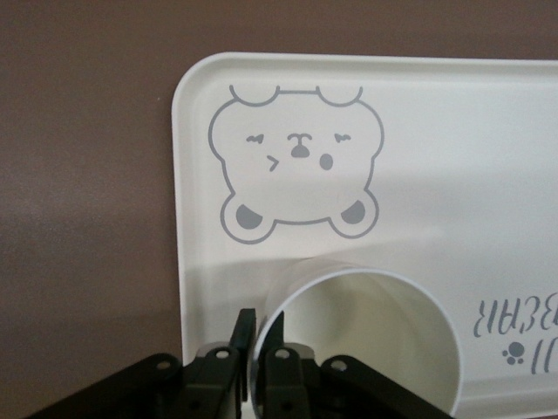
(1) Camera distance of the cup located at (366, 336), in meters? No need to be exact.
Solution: 0.19 m
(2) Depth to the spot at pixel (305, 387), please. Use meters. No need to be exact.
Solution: 0.10 m
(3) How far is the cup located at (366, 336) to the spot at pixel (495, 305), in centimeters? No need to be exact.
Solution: 9 cm
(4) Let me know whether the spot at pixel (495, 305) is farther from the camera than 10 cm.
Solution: Yes
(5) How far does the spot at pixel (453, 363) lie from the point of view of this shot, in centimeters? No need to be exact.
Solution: 14 cm
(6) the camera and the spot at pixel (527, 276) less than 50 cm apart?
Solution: Yes
